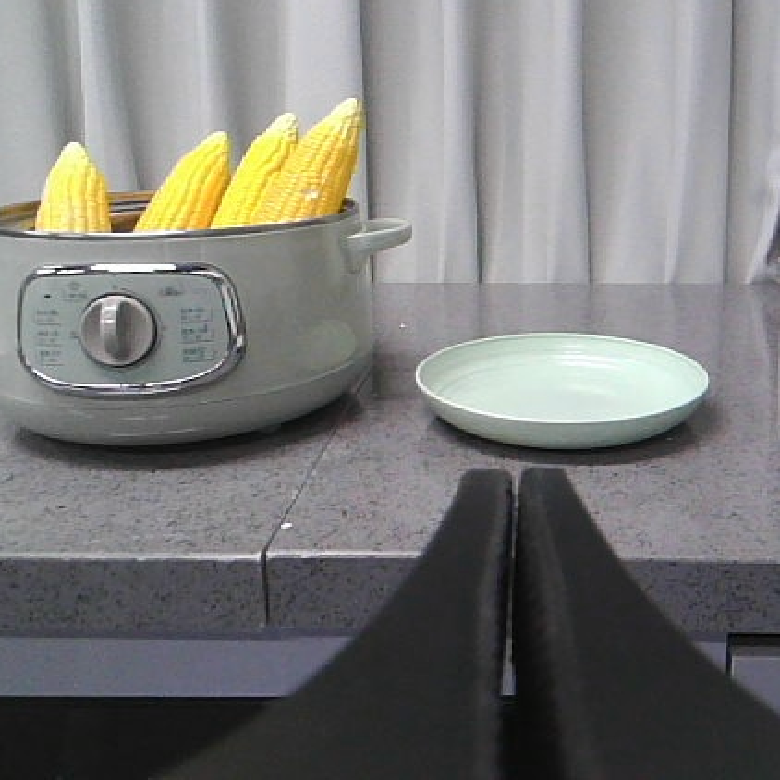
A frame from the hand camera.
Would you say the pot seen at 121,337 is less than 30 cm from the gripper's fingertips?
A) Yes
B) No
B) No
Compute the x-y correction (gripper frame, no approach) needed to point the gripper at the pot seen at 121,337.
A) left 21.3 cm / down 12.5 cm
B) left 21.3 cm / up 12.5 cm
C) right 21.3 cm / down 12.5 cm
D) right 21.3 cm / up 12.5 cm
A) left 21.3 cm / down 12.5 cm
